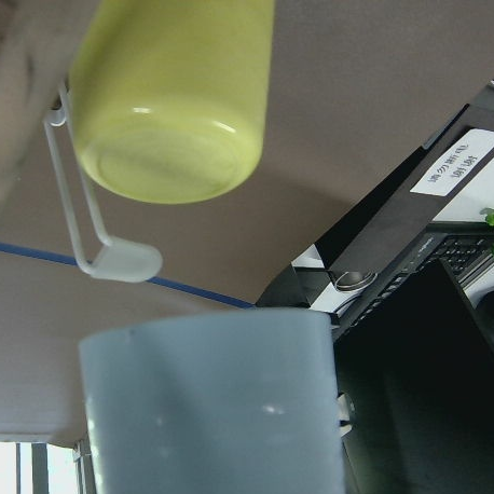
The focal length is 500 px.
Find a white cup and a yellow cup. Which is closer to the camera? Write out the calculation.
White cup: at (211, 409), depth ≈ 10.7 cm
Yellow cup: at (168, 78), depth ≈ 12.8 cm
Comparison: 10.7 < 12.8
Closer: white cup
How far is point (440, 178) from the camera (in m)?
0.49
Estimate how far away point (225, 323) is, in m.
0.11
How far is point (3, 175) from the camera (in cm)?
11.7
